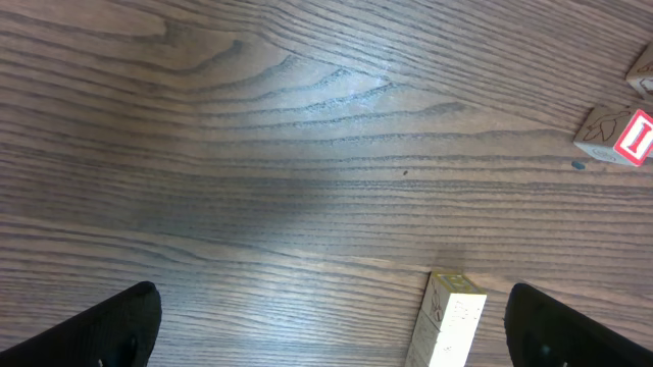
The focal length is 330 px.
Operator: The gripper tips — how far from the W-sided cube at column 615, row 133? Tell me briefly.
Robot: Estimated at 24.0 cm.
